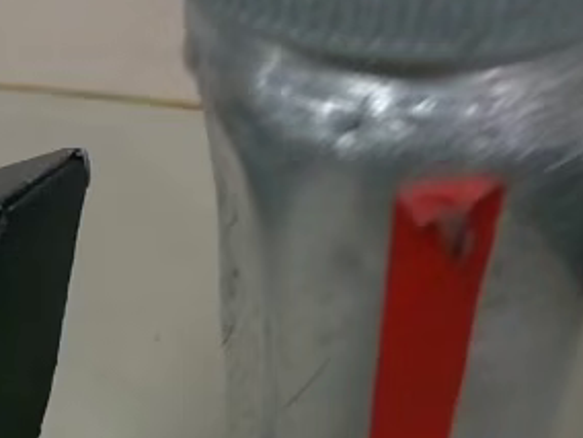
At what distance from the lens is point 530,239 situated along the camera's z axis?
0.081 metres

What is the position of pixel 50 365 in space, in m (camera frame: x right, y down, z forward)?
(-0.025, 0.015, 0.086)

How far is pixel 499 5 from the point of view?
0.212 feet

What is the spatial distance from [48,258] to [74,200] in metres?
0.011

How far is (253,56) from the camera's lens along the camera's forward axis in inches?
2.82

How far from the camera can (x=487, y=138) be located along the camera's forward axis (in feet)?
0.230

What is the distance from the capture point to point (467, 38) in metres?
0.066

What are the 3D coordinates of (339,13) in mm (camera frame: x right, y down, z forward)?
(4, -17, 65)

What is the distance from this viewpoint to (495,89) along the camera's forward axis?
2.74 inches

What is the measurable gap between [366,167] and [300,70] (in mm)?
10

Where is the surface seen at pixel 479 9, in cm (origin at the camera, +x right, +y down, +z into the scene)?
(1.5, -1.7, 6.5)

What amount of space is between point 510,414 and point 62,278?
5.2 centimetres

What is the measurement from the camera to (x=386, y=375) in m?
0.083

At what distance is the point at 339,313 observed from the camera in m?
0.080

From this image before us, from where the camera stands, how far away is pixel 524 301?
0.085m
